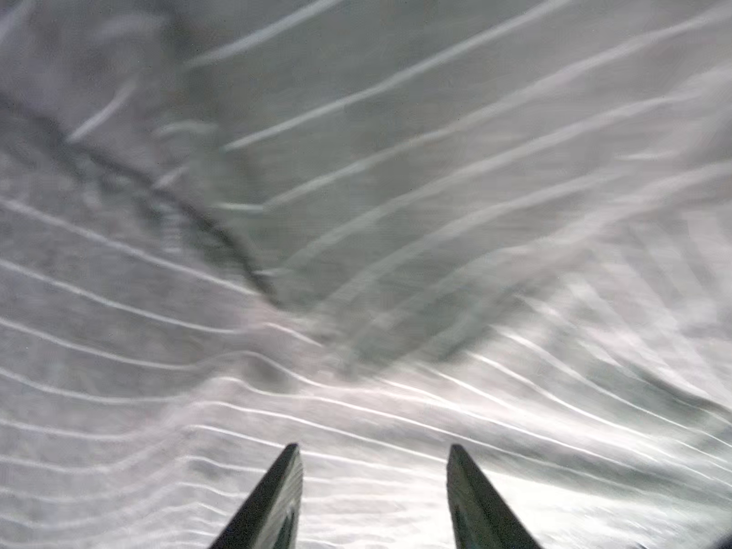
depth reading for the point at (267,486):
7.4 cm.
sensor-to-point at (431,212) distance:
8.4 cm.
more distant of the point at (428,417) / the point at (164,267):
The point at (428,417).
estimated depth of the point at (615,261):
10.0 cm.
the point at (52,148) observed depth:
6.3 cm.
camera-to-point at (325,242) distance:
8.4 cm.
